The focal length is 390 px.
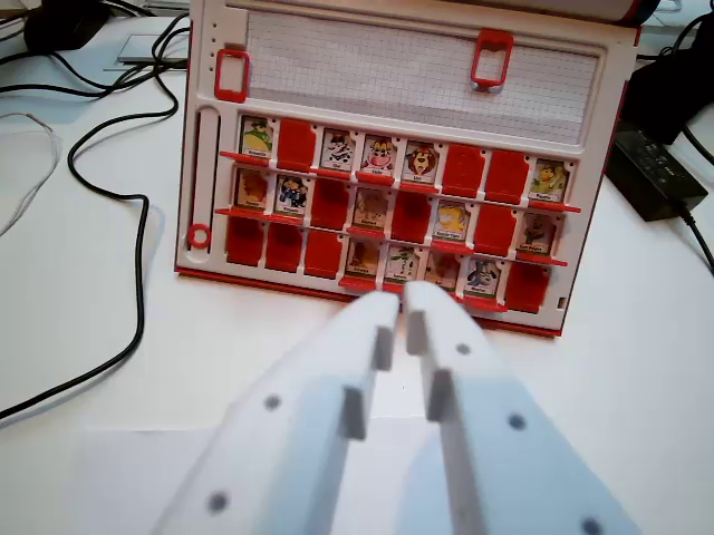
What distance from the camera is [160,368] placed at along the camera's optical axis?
26.9 cm

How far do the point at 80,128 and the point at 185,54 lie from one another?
0.159 meters

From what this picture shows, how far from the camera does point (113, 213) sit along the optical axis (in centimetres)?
34.4

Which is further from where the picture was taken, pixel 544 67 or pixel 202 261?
pixel 202 261

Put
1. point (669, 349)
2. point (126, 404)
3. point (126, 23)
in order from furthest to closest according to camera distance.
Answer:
point (126, 23)
point (669, 349)
point (126, 404)

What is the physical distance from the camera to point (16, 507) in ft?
0.700

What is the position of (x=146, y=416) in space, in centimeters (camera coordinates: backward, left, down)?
(-25.0, 13.8, 10.4)

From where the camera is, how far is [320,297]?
0.311 meters

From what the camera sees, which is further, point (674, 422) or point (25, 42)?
point (25, 42)

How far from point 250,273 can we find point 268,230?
3.9 centimetres

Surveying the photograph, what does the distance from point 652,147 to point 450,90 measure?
27.0 cm

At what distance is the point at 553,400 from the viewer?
27.4 cm

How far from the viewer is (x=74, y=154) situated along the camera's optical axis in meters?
0.378

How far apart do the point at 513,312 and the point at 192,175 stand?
0.877ft

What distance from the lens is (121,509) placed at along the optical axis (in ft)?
0.718

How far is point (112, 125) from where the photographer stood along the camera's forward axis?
413 mm

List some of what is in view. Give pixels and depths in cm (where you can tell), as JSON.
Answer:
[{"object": "black cable", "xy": [136, 240]}, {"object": "white table", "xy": [89, 334], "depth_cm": 27.9}, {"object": "black power brick", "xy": [657, 169], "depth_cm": 38.1}]

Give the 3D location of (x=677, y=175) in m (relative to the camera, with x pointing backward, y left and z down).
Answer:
(-0.377, -0.309, -0.079)
